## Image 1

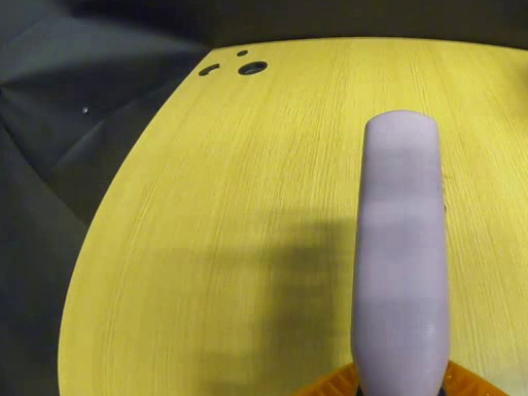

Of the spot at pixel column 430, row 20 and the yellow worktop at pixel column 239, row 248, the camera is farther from the spot at pixel column 430, row 20.
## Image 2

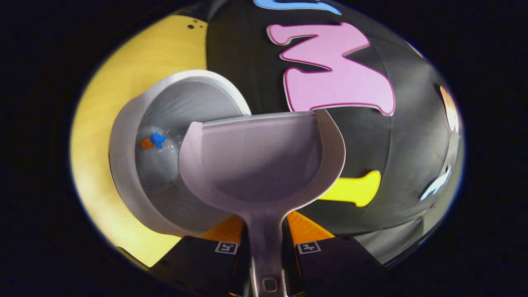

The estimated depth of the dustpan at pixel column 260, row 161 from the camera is 17 centimeters.
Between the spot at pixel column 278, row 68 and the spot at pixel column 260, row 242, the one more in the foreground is the spot at pixel column 260, row 242.
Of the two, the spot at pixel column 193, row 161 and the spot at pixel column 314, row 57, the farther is the spot at pixel column 314, row 57.
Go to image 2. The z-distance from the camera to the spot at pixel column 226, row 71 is 36 centimeters.
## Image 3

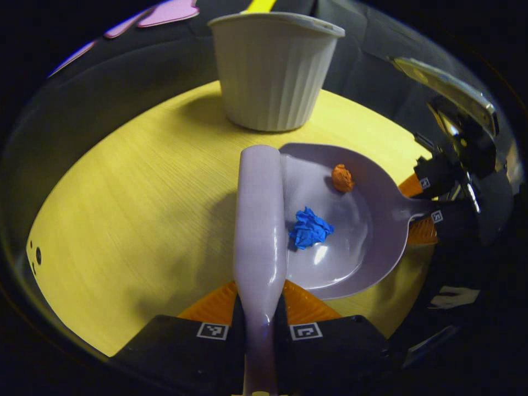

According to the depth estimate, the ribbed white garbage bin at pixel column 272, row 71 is 18 centimeters from the camera.
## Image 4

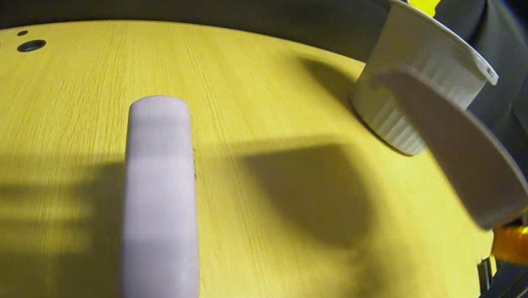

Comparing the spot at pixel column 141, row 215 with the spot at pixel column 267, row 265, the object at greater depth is the spot at pixel column 267, row 265.
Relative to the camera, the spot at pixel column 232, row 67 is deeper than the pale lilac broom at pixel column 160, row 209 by 32 centimeters.
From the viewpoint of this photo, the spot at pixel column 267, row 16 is 55 centimeters away.
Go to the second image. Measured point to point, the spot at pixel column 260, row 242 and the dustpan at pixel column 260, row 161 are 11 centimeters apart.
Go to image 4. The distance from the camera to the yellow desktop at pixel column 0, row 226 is 13 centimeters.
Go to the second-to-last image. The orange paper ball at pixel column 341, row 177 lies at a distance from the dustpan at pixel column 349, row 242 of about 9 centimeters.
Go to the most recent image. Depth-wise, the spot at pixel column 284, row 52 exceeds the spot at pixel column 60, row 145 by 35 centimeters.
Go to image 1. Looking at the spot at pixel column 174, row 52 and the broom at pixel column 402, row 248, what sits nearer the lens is the broom at pixel column 402, row 248.
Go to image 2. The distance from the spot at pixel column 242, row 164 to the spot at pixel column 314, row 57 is 36 centimeters.
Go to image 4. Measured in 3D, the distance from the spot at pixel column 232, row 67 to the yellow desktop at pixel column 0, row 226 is 40 centimeters.
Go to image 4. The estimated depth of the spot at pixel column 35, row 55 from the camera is 29 centimeters.
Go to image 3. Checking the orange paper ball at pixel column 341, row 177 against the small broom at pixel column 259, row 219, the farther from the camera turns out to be the orange paper ball.
